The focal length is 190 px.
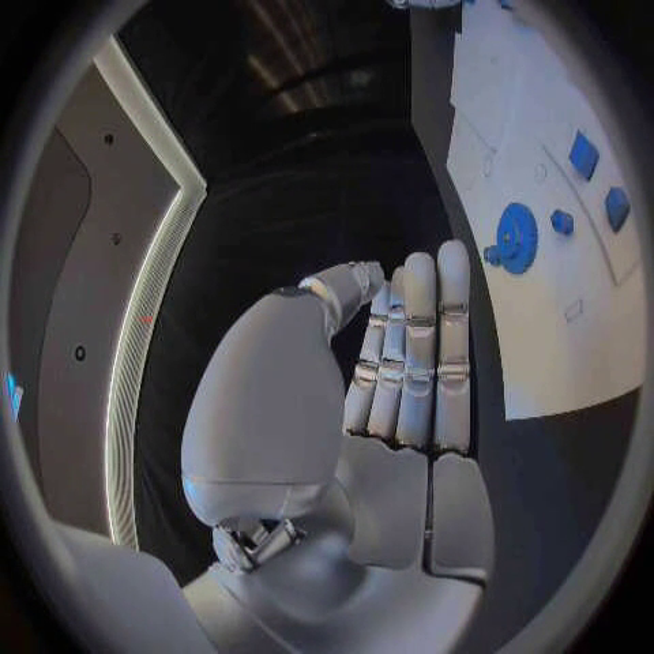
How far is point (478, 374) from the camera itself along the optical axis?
241 mm

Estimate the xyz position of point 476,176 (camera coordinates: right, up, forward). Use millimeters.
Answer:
(219, 181, 190)

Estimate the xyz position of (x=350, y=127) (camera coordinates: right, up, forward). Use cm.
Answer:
(13.5, 101.9, 91.6)

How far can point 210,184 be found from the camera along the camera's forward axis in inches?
56.46

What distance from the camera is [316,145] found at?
101.6 cm

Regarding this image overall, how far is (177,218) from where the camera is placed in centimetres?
118.6

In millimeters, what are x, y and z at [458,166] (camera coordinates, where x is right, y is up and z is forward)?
(235, 235, 242)

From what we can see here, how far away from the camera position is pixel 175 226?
1.174 metres

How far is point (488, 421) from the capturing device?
197 mm

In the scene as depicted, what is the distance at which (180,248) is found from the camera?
1.242 meters

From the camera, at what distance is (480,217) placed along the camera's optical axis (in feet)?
0.658

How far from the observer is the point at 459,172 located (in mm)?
241
